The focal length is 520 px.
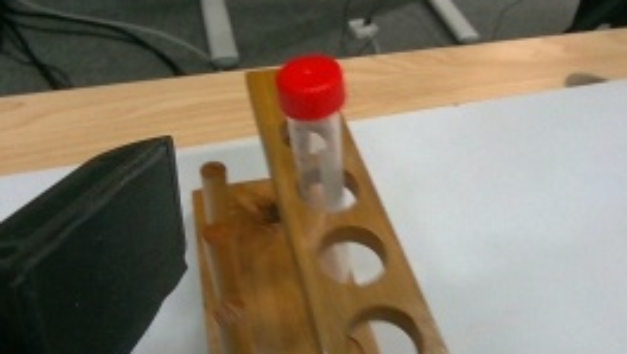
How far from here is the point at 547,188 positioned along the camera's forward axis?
307 millimetres

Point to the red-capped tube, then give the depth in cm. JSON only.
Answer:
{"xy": [314, 138], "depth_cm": 16.3}

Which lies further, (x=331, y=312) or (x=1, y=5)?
(x=1, y=5)

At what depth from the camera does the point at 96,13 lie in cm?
156.3

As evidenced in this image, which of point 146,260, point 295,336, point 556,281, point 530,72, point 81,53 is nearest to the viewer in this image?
point 146,260

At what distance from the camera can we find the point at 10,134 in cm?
34.8

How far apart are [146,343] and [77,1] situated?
1607 mm

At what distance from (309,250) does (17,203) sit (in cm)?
19.0

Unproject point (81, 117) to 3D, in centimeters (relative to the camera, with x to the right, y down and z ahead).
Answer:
(-15.1, -4.0, 36.1)

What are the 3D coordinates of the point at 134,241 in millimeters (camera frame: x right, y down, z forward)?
(-26, 9, 81)

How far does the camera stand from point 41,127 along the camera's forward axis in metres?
0.354

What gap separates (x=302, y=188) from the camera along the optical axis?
181mm

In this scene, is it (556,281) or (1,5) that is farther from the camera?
(1,5)

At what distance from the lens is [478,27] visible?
64.17 inches

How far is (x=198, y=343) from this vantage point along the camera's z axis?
238 mm

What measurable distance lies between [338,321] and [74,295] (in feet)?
0.311

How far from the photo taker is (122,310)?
7.8 cm

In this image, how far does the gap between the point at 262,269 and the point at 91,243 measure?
6.99 inches
